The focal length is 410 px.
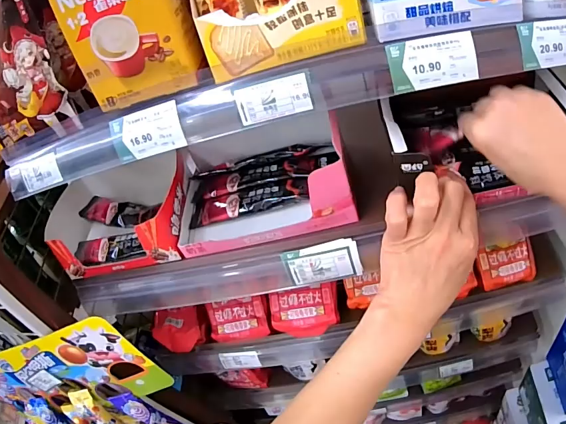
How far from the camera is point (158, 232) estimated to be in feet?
1.321

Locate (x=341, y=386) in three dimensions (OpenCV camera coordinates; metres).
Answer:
(0.042, 0.143, 0.311)

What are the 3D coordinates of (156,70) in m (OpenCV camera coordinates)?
(-0.107, -0.111, 0.310)

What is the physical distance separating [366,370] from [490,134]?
210 mm

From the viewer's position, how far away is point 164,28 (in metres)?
0.282

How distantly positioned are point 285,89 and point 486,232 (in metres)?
0.329

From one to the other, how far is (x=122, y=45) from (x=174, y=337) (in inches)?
16.31

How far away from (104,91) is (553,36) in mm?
383

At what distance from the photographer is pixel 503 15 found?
0.263 m

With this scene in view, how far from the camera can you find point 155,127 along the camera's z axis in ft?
1.105

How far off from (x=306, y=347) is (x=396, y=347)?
314 mm

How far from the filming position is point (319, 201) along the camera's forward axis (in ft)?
1.191

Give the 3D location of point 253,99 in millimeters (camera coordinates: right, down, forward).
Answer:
(-25, -88, 316)

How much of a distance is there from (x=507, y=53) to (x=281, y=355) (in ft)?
1.724

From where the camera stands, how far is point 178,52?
0.300 metres

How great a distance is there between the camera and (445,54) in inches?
11.01

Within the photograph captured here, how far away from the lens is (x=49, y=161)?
36.9 cm

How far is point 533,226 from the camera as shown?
0.460m
